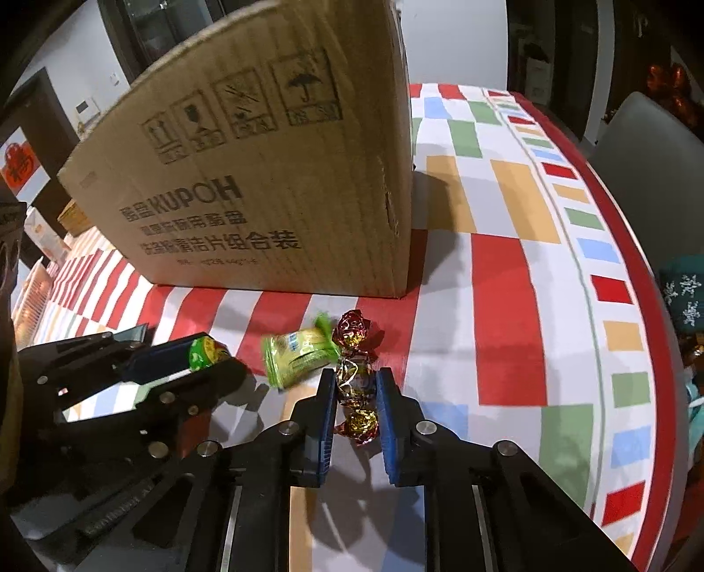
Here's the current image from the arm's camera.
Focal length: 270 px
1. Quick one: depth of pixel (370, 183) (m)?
About 0.086 m
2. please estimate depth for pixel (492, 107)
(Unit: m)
About 0.300 m
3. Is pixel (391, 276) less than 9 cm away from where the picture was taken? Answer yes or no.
No
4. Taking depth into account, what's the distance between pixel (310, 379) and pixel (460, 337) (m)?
About 0.085 m
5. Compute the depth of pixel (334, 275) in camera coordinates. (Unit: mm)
About 144 mm
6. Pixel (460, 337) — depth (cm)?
About 13.9 cm
